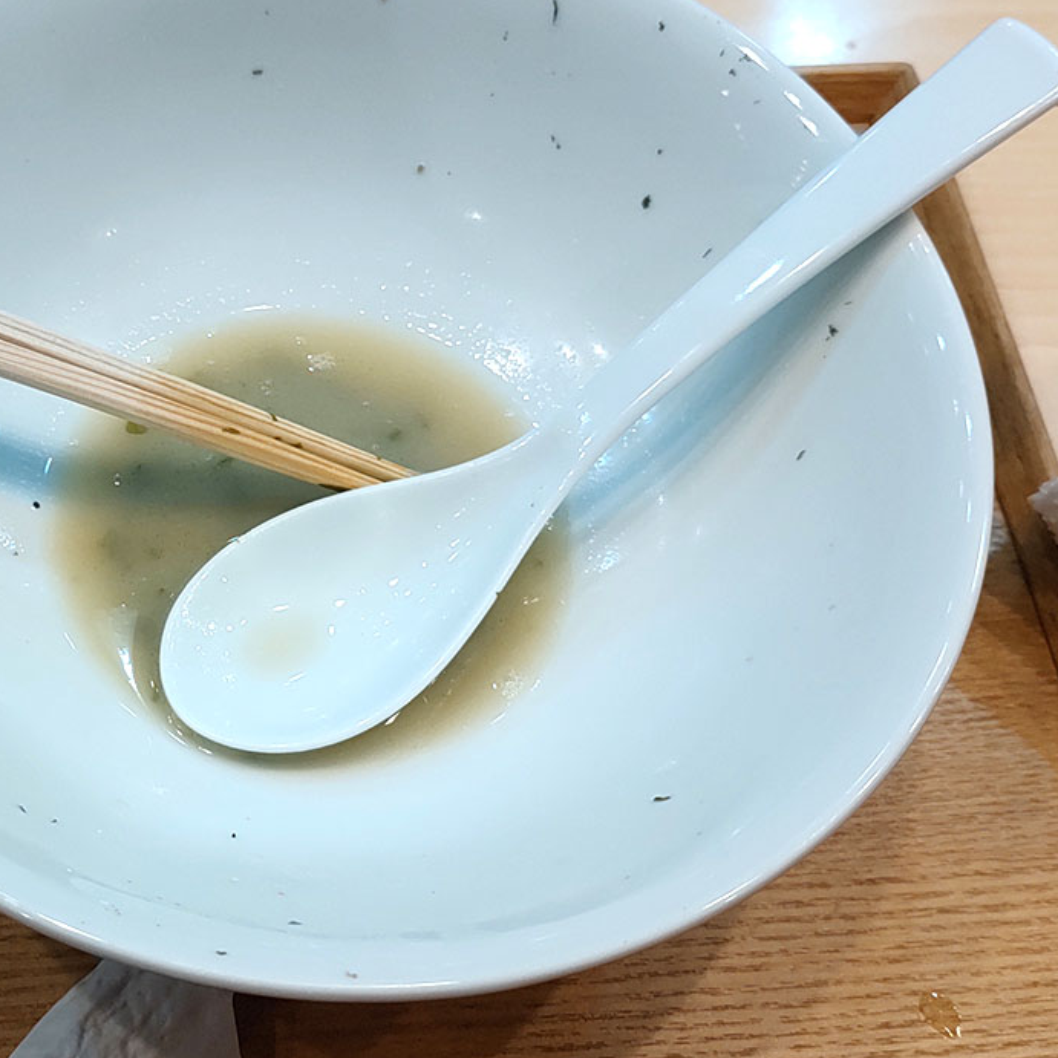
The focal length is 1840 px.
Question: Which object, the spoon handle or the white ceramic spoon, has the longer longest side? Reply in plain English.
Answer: The white ceramic spoon, I'd say.

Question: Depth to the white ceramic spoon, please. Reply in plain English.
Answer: Maybe 32.3 centimeters.

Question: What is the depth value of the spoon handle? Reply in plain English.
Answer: 29.9 centimeters from the camera.

